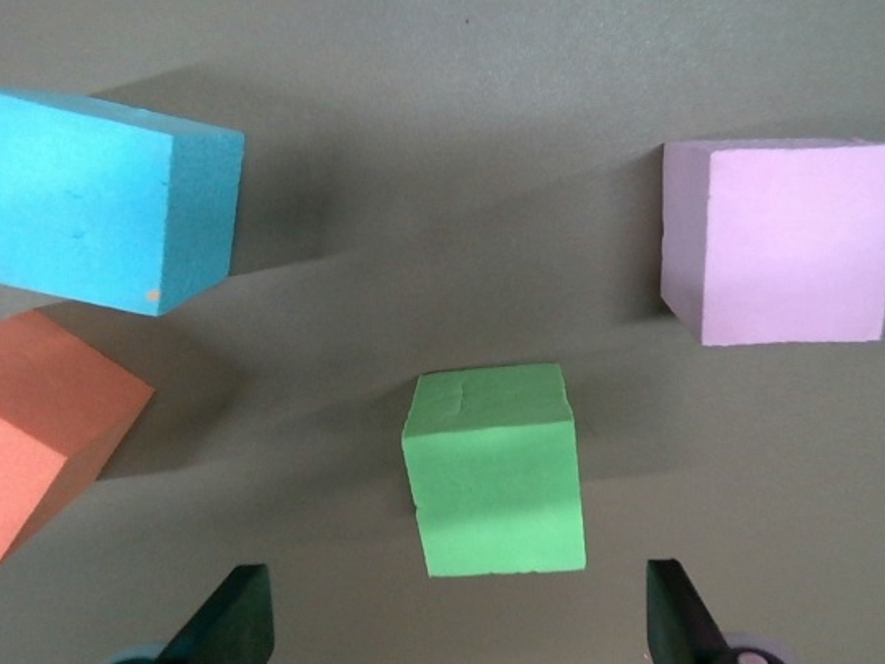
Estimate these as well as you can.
Prompt: If the box drawn around the green block near [489, 433] is expanded until it covers the pink block near [780, 227] too, which vertical edge of the box stays where it was, the right or left one?
Response: Left

Prompt: If the light blue block near [104, 202] tows the green block near [489, 433] behind it, which way is the pair heading in the image, right or left?
Response: Left

Prompt: If the pink block near [780, 227] gets towed away from the middle of the image, which side goes last, right or left?
Response: Left

Prompt: If the picture were mirrored top-to-bottom, would the green block near [489, 433] then sit nearer the bottom edge than the pink block near [780, 227]?
Response: No

Prompt: Reading the photo right to left like a line of Arabic text, do you come to the light blue block near [104, 202] after or before the photo's centre?
Response: After

